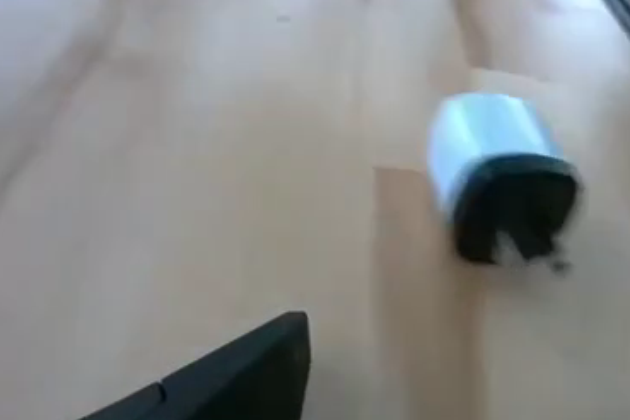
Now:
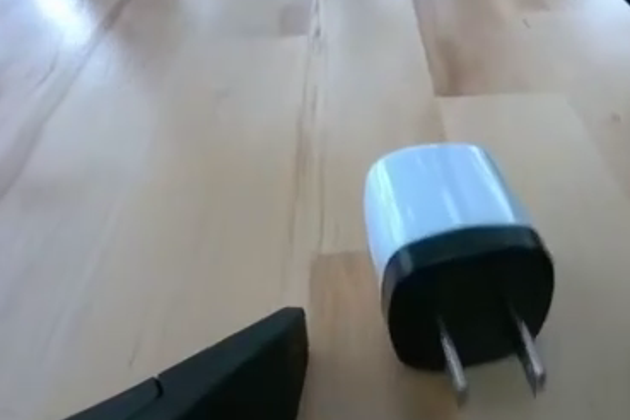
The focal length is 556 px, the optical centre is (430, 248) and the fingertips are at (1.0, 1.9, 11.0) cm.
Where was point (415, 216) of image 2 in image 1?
[485, 140]
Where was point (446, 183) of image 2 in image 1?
[507, 121]
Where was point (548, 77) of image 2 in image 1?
[558, 70]
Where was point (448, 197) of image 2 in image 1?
[509, 130]
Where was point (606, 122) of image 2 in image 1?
[601, 117]
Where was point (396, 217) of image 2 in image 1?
[469, 139]
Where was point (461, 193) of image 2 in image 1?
[518, 130]
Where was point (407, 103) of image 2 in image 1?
[445, 64]
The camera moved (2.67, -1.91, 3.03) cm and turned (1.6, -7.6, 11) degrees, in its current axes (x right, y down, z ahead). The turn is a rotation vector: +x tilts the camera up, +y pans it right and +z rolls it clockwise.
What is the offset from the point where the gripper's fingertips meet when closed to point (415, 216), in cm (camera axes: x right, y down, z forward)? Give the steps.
In image 1: (485, 140)
Lens distortion: small
Without the rotation = (485, 140) rotated by (-1.6, 7.6, -11) degrees = (539, 138)
Disparity in x = 539 − 415 = 124 px
Pixels from centre = 539 − 430 = 109 px
Depth = (focal length × move right − pixels from centre × move ahead) ÷ disparity = (556 × 2.67 − 109 × 3.03) ÷ 124 = (1484.52 − 330.27) ÷ 124 = 1154.25 ÷ 124 = 9.3 cm
Right of the camera = (x − centre x) × depth ÷ focal length = (415 − 430) × 9.3 ÷ 556 = -0.3 cm
Down from the camera = (y − centre y) × depth ÷ focal length = (216 − 248) × 9.3 ÷ 556 = -0.5 cm
Offset = (right, down, depth) − fingertips = (-0.3, -0.5, 9.3) − (1.0, 1.9, 11.0) = (-1.3, -2.4, -1.7) cm
Would the fingertips close on that exact spot? no
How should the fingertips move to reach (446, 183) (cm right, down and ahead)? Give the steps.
In image 1: (507, 121)
Lens distortion: small
Without the rotation = (507, 121) rotated by (-1.6, 7.6, -11) degrees = (558, 115)
Disparity in x = 558 − 446 = 112 px
Pixels from centre = 558 − 430 = 128 px
Depth = (focal length × move right − pixels from centre × move ahead) ÷ disparity = (556 × 2.67 − 128 × 3.03) ÷ 112 = (1484.52 − 387.84) ÷ 112 = 1096.68 ÷ 112 = 9.8 cm
Right of the camera = (x − centre x) × depth ÷ focal length = (446 − 430) × 9.8 ÷ 556 = 0.3 cm
Down from the camera = (y − centre y) × depth ÷ focal length = (183 − 248) × 9.8 ÷ 556 = -1.1 cm
Offset = (right, down, depth) − fingertips = (0.3, -1.1, 9.8) − (1.0, 1.9, 11.0) = (-0.7, -3.0, -1.2) cm
Would the fingertips close on that exact spot? no
